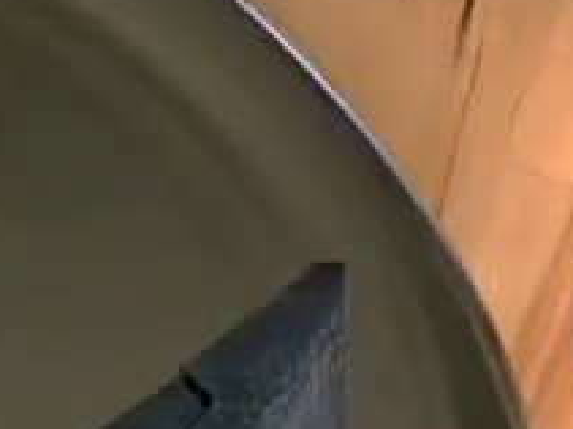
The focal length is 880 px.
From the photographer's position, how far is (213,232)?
14.8cm

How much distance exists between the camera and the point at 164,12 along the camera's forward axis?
0.127 m

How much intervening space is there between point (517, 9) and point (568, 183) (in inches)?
1.18

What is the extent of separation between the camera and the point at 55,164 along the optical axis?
0.485 feet

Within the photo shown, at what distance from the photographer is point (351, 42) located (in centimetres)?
13.1

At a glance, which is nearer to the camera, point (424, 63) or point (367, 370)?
point (424, 63)

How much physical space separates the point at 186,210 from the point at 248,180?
13 millimetres

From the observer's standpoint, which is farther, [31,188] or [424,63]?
[31,188]

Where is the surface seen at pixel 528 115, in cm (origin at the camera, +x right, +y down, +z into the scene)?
(3.7, -1.5, 13.2)

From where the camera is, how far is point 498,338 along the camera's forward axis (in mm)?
148

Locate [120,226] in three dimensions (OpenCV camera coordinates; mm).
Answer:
(-27, 2, 152)

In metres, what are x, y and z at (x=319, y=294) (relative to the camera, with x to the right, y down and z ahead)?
(0.004, 0.008, 0.093)

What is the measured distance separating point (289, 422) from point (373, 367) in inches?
3.39

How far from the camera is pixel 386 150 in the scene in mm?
136

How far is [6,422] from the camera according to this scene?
18.0 centimetres

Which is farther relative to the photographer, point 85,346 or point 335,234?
point 85,346

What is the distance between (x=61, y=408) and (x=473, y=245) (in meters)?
0.085

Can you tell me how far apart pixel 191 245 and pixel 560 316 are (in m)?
0.064

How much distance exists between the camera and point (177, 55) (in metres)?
0.131

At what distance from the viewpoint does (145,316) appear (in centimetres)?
16.0

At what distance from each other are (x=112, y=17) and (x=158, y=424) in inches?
3.05
